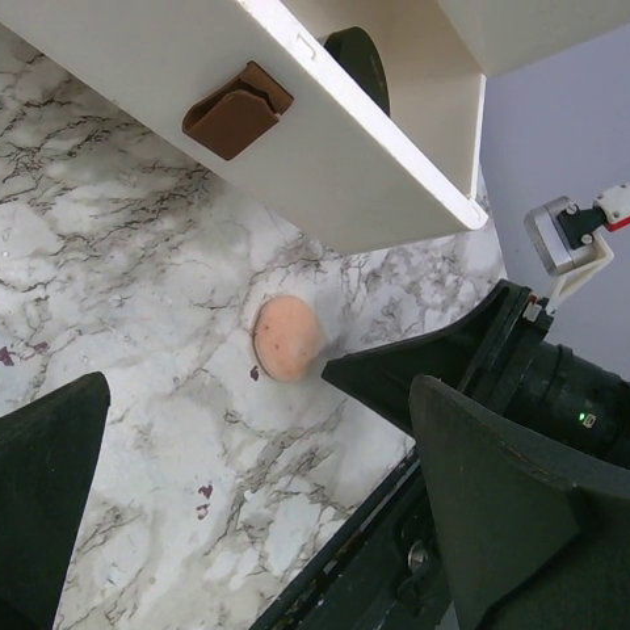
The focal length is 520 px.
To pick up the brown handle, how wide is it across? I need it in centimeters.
2.0 centimetres.
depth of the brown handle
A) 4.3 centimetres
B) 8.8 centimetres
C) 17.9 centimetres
C
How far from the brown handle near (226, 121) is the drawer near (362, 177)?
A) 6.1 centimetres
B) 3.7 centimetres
A
